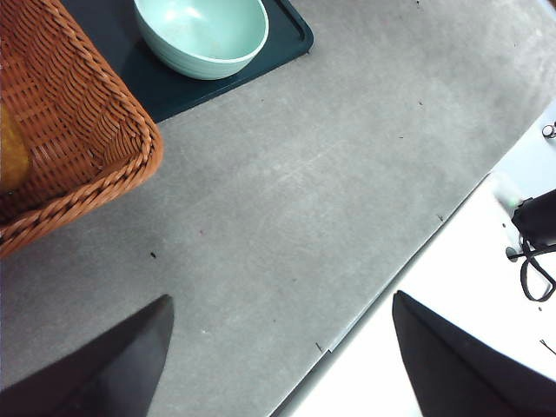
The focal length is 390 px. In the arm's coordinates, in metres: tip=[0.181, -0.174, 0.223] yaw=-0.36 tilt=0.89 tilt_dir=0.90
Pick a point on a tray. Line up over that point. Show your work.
Tray: pixel (165, 91)
Spot straight below the gripper: (188, 367)
Gap right in the image ≈ -0.050 m
Gap up in the image ≈ 0.232 m
Image right, in the arm's axes = (cos(yaw), sin(yaw)) = (cos(-0.36), sin(-0.36)) = (0.936, -0.352)
Image up, in the arm's axes = (-sin(yaw), cos(yaw)) = (0.352, 0.936)
Move = gap right × image right + gap up × image up = -0.050 × (0.936, -0.352) + 0.232 × (0.352, 0.936) = (0.035, 0.235) m
New position = tip + move = (0.181, -0.174) + (0.035, 0.235) = (0.216, 0.061) m
Distance to move = √(0.035² + 0.235²) = 0.238 m
Lined up to begin with (within 0.02 m)? 0.238 ≥ 0.02, so no
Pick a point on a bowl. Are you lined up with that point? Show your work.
Bowl: pixel (207, 39)
Spot straight below the gripper: (188, 367)
Gap right in the image ≈ -0.019 m (as if seen from straight overhead; perspective puts the point's pixel right of the landing spot)
Gap up in the image ≈ 0.311 m
Image right, in the arm's axes = (cos(yaw), sin(yaw)) = (cos(-0.36), sin(-0.36)) = (0.936, -0.352)
Image up, in the arm's axes = (-sin(yaw), cos(yaw)) = (0.352, 0.936)
Move = gap right × image right + gap up × image up = -0.019 × (0.936, -0.352) + 0.311 × (0.352, 0.936) = (0.092, 0.298) m
New position = tip + move = (0.181, -0.174) + (0.092, 0.298) = (0.273, 0.124) m
Distance to move = √(0.092² + 0.298²) = 0.312 m
Lined up (within 0.02 m)? 0.312 ≥ 0.02, so no
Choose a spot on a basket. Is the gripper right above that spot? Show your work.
Basket: pixel (95, 143)
Spot straight below the gripper: (188, 367)
Gap right in the image ≈ -0.092 m
Gap up in the image ≈ 0.153 m
Image right, in the arm's axes = (cos(yaw), sin(yaw)) = (cos(-0.36), sin(-0.36)) = (0.936, -0.352)
Image up, in the arm's axes = (-sin(yaw), cos(yaw)) = (0.352, 0.936)
Move = gap right × image right + gap up × image up = -0.092 × (0.936, -0.352) + 0.153 × (0.352, 0.936) = (-0.032, 0.176) m
New position = tip + move = (0.181, -0.174) + (-0.032, 0.176) = (0.149, 0.002) m
Distance to move = √((-0.032)² + 0.176²) = 0.179 m
Lined up (within 0.02 m)? 0.179 ≥ 0.02, so no
